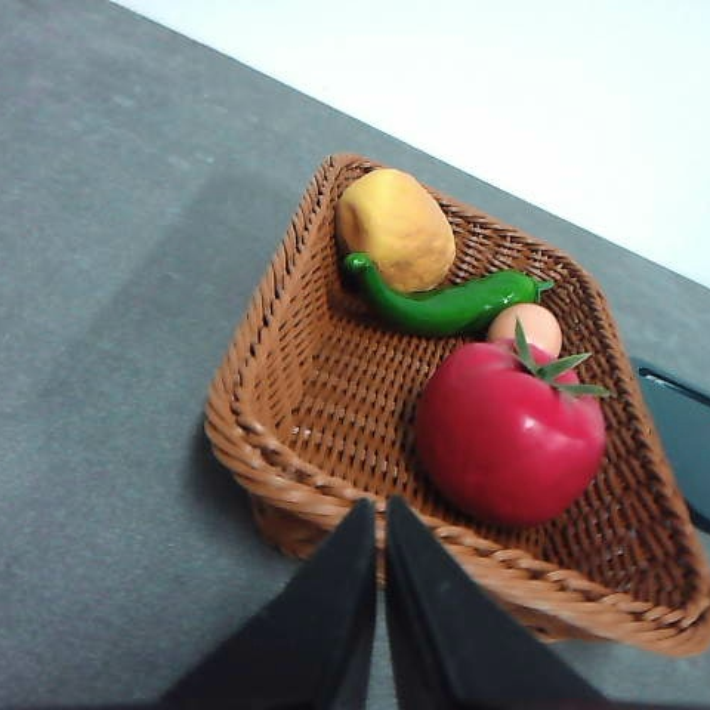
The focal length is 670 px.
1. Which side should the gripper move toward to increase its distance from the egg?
Left.
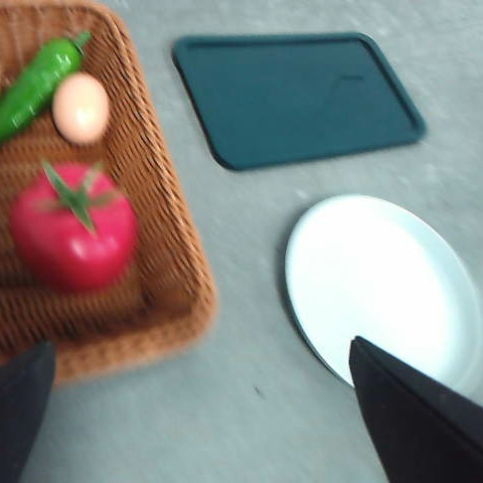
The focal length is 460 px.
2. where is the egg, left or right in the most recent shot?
Left.
